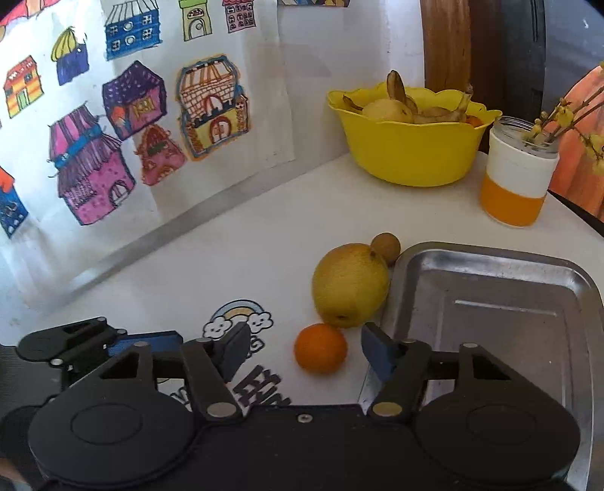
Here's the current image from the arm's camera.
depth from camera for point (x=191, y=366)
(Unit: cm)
about 7.4 cm
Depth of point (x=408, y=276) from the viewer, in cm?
about 21.4 cm
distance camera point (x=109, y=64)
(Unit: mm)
about 153 mm
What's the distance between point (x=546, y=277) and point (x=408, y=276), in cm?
about 13.6 cm
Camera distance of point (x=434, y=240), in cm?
about 25.1 cm
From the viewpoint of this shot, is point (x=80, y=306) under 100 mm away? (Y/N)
N
